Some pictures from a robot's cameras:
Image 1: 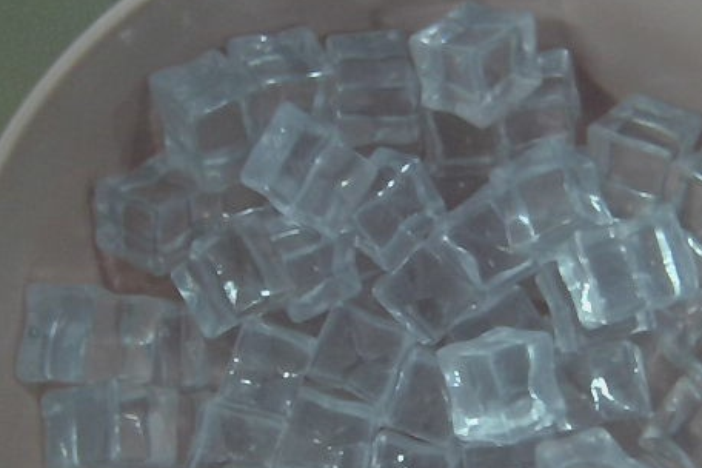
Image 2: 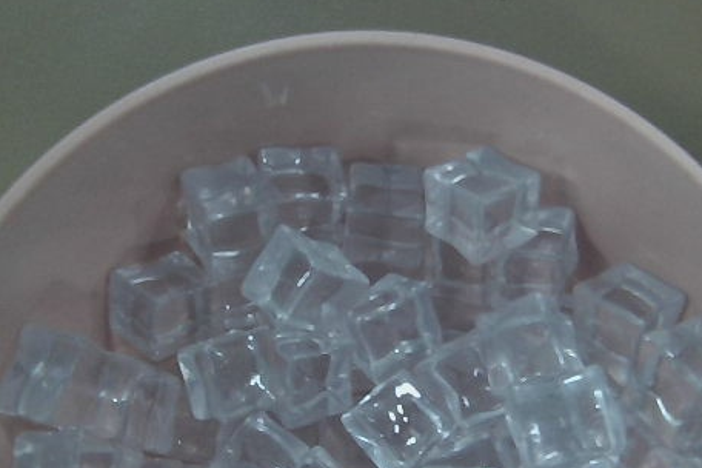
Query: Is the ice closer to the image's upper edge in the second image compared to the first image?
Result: no
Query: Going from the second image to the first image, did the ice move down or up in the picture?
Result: up
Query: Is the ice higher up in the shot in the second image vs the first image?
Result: no
